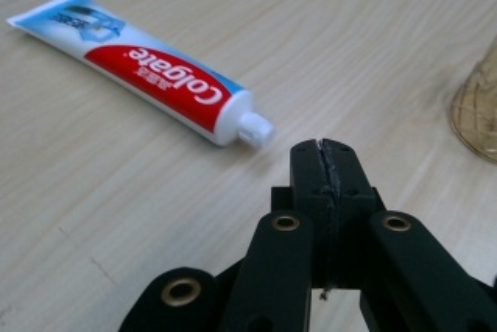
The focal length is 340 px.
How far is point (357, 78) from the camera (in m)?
0.259
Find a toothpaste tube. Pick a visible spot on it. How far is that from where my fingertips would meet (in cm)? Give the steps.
Where the fingertips would meet: at (318, 167), depth ≈ 11.4 cm
Toothpaste tube: at (203, 100), depth ≈ 19.3 cm
Ahead = object depth − fingertip depth = 19.3 − 11.4 = 7.9 cm
Right of the fingertips ≈ -5.9 cm
Down from the fingertips ≈ -3.3 cm
Total distance = √(ahead² + right² + down²) = √(7.9² + (-5.9)² + (-3.3)²) = 10.4 cm
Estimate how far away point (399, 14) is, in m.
0.305
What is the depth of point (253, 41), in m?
0.269
